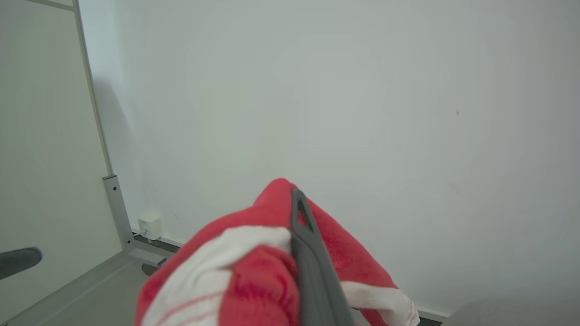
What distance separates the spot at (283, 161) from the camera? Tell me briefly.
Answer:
65.9 cm, roughly.
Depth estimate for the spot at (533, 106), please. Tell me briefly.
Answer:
Maybe 42.0 cm.
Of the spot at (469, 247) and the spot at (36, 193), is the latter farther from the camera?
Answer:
Yes
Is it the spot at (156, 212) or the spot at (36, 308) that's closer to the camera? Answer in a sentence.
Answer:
It looks like the spot at (36, 308) is nearer.
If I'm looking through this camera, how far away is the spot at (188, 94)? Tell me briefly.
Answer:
Roughly 73.2 cm.
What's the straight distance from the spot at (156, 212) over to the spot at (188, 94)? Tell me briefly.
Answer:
Just about 53.9 cm.
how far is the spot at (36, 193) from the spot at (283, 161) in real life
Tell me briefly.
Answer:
Roughly 70.5 cm in a straight line.
